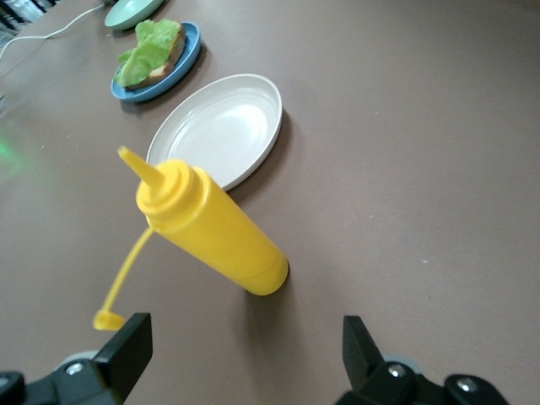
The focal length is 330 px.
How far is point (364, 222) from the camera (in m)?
0.29
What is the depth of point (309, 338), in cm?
26.0
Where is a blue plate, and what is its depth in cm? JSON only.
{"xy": [191, 46], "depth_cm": 59.0}
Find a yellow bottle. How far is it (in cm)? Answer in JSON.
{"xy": [186, 208], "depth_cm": 18.4}
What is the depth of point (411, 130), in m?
0.32
